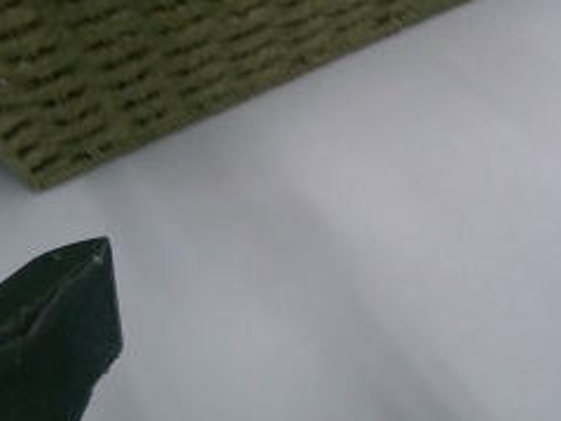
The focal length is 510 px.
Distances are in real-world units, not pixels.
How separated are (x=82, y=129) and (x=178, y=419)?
12.3 centimetres

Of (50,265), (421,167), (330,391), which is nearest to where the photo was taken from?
(50,265)

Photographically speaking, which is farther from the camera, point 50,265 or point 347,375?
point 347,375

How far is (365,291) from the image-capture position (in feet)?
0.608

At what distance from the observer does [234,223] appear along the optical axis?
210 mm

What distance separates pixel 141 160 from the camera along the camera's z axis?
236mm

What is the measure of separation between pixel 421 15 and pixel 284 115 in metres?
0.092

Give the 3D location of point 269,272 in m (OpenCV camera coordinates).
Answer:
(-0.004, 0.024, 0.195)

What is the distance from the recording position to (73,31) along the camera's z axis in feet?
0.616

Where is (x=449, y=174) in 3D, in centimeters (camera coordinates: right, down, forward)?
(7.1, -1.5, 20.8)

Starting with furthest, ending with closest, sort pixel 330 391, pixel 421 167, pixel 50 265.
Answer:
pixel 421 167 > pixel 330 391 > pixel 50 265

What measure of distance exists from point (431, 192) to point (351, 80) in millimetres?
74

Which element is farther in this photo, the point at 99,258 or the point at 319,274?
the point at 319,274

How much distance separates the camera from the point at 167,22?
0.200 meters

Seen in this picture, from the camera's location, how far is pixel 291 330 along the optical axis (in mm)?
181

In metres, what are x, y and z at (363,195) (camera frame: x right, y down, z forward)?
(0.035, -0.006, 0.208)

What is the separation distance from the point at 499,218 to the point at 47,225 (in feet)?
0.611

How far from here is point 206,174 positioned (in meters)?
0.226

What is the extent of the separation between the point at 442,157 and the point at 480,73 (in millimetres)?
55

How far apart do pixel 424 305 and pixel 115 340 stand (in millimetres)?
121

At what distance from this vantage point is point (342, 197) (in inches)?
8.24

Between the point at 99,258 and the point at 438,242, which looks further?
the point at 438,242

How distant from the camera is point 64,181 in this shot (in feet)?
0.770
